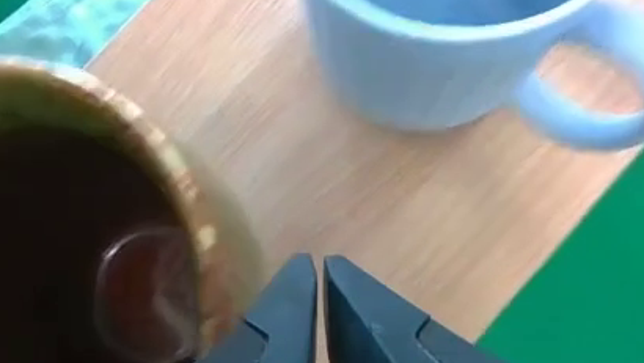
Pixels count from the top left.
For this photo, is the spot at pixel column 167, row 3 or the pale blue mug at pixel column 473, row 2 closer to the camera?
The pale blue mug at pixel column 473, row 2.
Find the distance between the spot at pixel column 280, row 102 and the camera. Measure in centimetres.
20.8cm.
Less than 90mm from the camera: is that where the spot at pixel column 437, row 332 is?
Yes.
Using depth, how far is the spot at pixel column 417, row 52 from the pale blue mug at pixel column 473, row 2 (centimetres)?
8.5cm.
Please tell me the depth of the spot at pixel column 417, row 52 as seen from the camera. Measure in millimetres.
125mm.
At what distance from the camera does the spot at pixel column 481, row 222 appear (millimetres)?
190mm.
